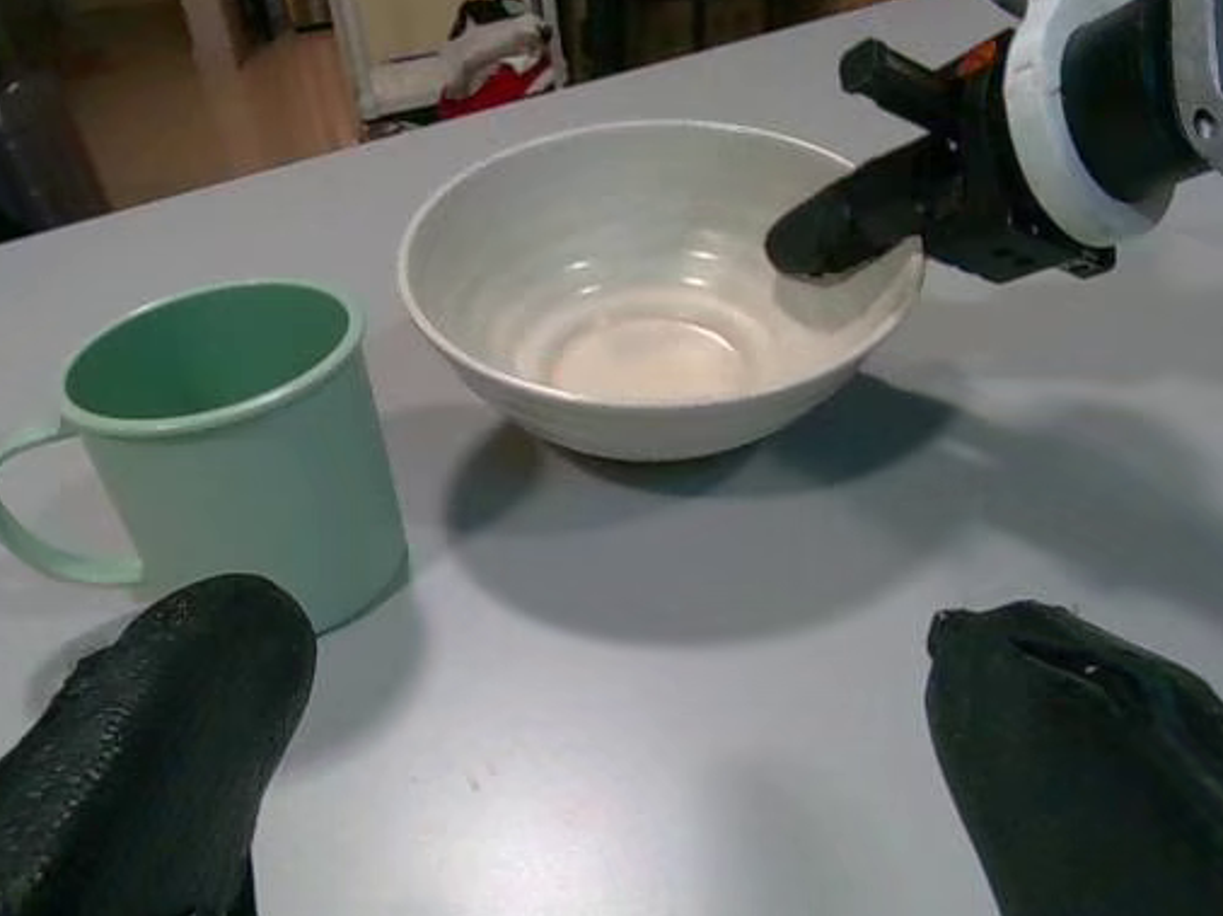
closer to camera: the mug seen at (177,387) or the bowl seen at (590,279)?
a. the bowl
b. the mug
b. the mug
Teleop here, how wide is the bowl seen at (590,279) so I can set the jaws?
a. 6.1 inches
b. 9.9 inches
a. 6.1 inches
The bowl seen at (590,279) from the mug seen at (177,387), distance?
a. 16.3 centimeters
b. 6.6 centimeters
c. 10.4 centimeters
a. 16.3 centimeters
